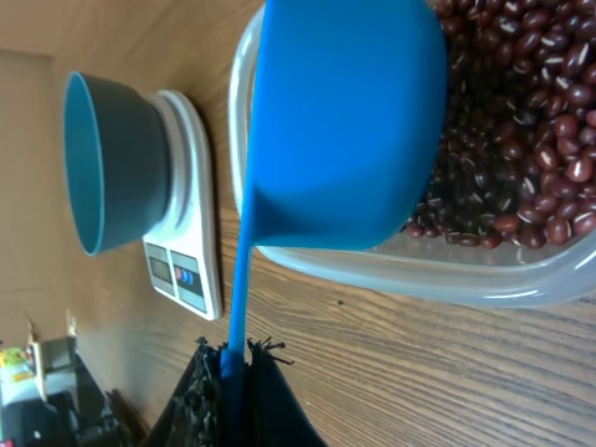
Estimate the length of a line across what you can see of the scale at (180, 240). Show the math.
Actual span ~ 21.8 cm
Edge pixels: (169, 90), (184, 307)
Apparent span = sqrt((184 - 169)**2 + (307 - 90)**2) = 218 px
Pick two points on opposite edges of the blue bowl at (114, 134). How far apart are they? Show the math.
Actual span ~ 13.9 cm
Edge pixels: (110, 80), (123, 244)
Apparent span = sqrt((123 - 110)**2 + (244 - 80)**2) = 165 px
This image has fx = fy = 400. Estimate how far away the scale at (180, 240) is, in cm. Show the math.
Depth = focal length * actual span / apparent span = 400 * 21.8 / 218 = 40.0 cm
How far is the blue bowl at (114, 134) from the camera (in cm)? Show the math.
Depth = focal length * actual span / apparent span = 400 * 13.9 / 165 = 33.7 cm
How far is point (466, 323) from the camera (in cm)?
18.6
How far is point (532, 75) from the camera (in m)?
0.124
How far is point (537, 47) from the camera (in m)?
0.121
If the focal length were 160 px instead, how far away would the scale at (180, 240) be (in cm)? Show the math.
Depth = focal length * actual span / apparent span = 160 * 21.8 / 218 = 16.0 cm
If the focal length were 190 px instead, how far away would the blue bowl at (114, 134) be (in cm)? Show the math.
Depth = focal length * actual span / apparent span = 190 * 13.9 / 165 = 16.0 cm
